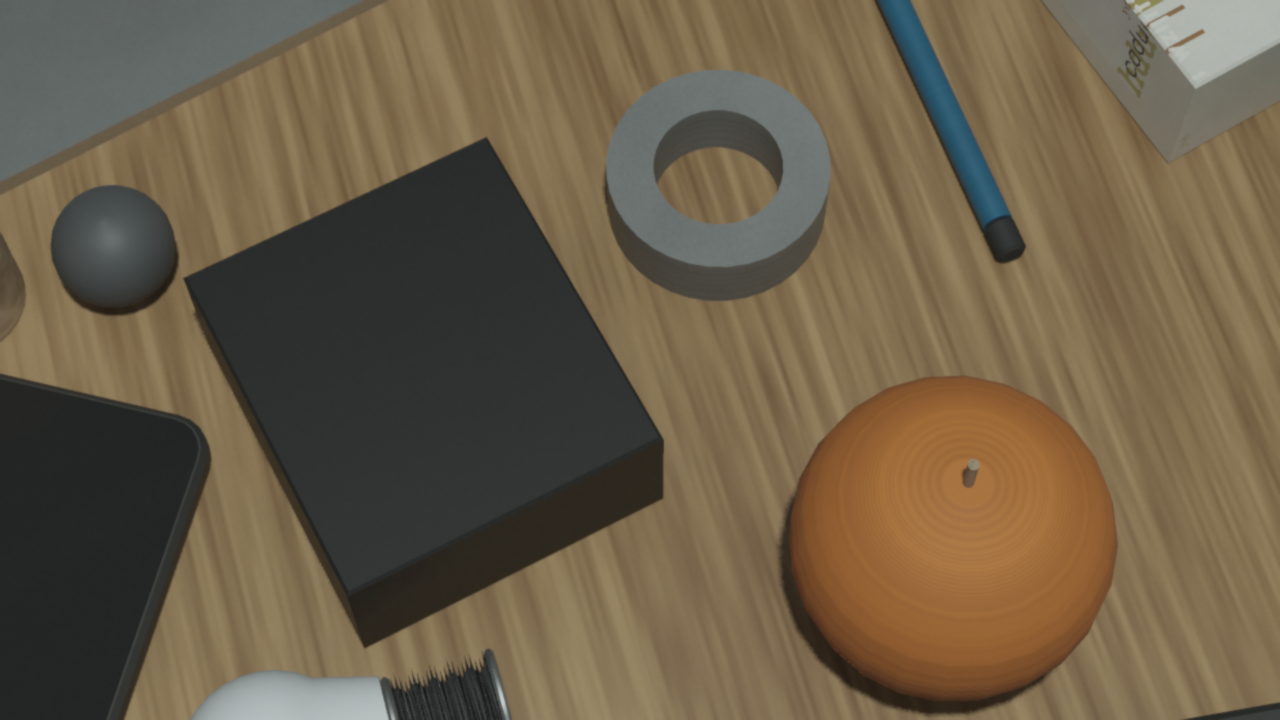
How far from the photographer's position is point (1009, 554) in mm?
541

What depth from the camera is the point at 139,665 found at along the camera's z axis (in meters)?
0.595

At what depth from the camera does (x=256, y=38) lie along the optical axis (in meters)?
0.663

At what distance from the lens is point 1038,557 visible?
54.2cm

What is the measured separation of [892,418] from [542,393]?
8.2cm

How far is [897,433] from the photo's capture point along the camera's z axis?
1.816ft

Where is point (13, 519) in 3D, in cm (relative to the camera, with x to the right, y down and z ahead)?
(-14.8, 3.8, 60.5)

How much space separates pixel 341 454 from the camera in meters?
0.579

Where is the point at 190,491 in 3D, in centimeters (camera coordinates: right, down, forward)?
(-10.7, 3.1, 60.9)

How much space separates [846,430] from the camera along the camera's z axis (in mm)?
564

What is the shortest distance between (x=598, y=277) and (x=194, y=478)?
0.365 feet

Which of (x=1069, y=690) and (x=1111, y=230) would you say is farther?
(x=1111, y=230)

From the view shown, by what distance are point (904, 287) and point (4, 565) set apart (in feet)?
0.747

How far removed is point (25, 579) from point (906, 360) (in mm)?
217

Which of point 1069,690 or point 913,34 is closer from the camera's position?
point 1069,690

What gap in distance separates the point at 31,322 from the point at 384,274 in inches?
3.91

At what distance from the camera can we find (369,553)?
0.569m

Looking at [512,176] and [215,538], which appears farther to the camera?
[512,176]

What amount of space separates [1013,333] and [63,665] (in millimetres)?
241

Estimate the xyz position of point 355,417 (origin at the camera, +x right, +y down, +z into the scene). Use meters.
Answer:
(-0.065, 0.013, 0.583)

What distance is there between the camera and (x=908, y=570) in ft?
1.778
